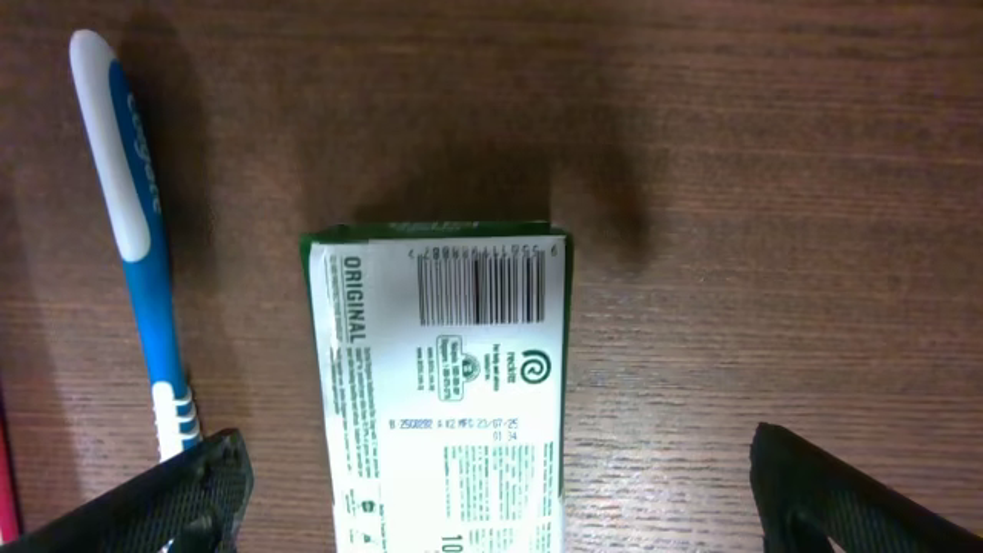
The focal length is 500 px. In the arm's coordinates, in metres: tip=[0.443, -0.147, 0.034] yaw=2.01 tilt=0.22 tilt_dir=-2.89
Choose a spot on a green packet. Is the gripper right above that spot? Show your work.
Green packet: at (441, 294)
Where the gripper would land: (483, 419)
Offset right in the picture ≈ -0.009 m
Offset up in the picture ≈ 0.028 m
Picture right, in the arm's axes = (cos(yaw), sin(yaw)) = (cos(2.01), sin(2.01)) = (-0.425, 0.905)
Picture up, in the arm's axes = (-sin(yaw), cos(yaw)) = (-0.905, -0.425)
Move = offset right · picture right + offset up · picture up = -0.009 · (-0.425, 0.905) + 0.028 · (-0.905, -0.425) = (-0.022, -0.020) m
Target = tip + move = (0.443, -0.147) + (-0.022, -0.020) = (0.421, -0.167) m
Distance to move = √((-0.022)² + (-0.020)²) = 0.030 m
Lined up (within 0.02 m)? 0.030 ≥ 0.02, so no
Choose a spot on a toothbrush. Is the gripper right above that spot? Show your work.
Toothbrush: at (114, 128)
Where the gripper would land: (483, 419)
Offset right in the picture ≈ -0.081 m
Offset up in the picture ≈ 0.062 m
Picture right, in the arm's axes = (cos(yaw), sin(yaw)) = (cos(2.01), sin(2.01)) = (-0.425, 0.905)
Picture up, in the arm's axes = (-sin(yaw), cos(yaw)) = (-0.905, -0.425)
Move = offset right · picture right + offset up · picture up = -0.081 · (-0.425, 0.905) + 0.062 · (-0.905, -0.425) = (-0.022, -0.100) m
Target = tip + move = (0.443, -0.147) + (-0.022, -0.100) = (0.421, -0.247) m
Distance to move = √((-0.022)² + (-0.100)²) = 0.102 m
Lined up (within 0.02 m)? 0.102 ≥ 0.02, so no
